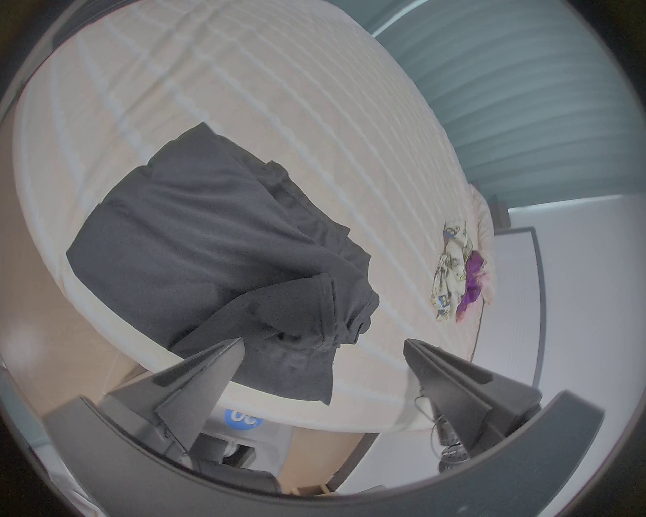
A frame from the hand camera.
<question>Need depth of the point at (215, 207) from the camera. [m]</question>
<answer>It's roughly 0.13 metres from the lens.</answer>
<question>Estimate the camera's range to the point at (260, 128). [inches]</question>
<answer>That's 7 inches.</answer>
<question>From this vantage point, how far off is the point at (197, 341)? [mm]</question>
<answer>The point at (197, 341) sits about 120 millimetres away.</answer>
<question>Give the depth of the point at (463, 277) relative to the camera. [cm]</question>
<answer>The point at (463, 277) sits about 41 centimetres away.</answer>
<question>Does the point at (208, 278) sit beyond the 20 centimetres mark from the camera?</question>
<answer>No</answer>
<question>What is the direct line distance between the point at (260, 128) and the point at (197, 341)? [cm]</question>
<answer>I'd say 24 centimetres.</answer>
